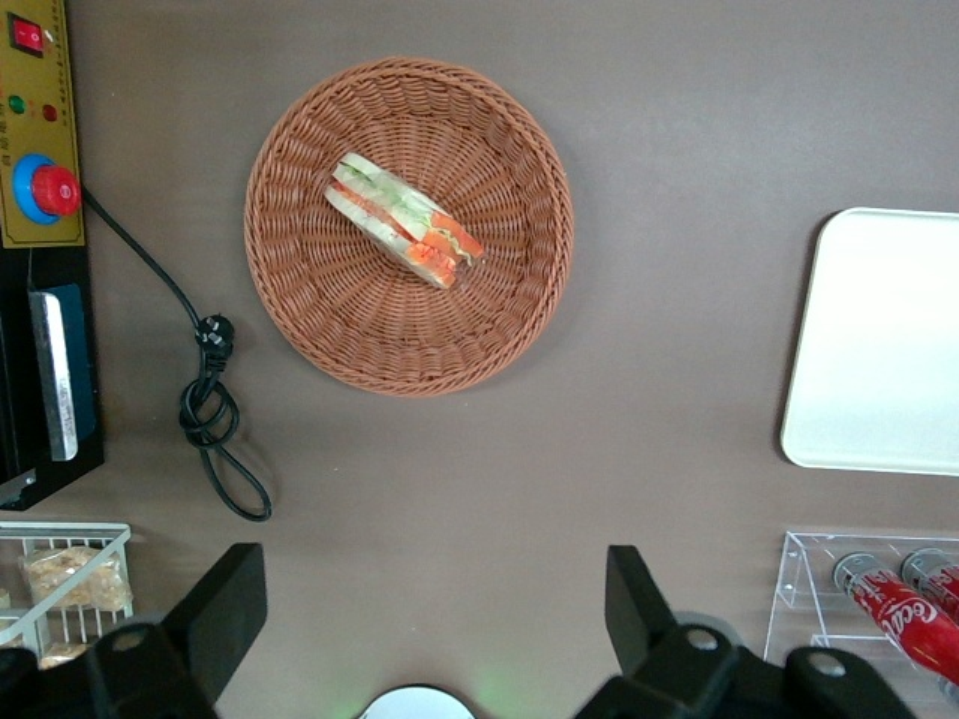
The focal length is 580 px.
If x were measured leftward from the right edge, which of the round reddish-brown wicker basket seen at column 300, row 292 and the image centre would have the higher x, the centre or the object?
the object
Which way should the wrist camera pan, right or left, to push the round reddish-brown wicker basket seen at column 300, row 292 out of the image soonest?
right
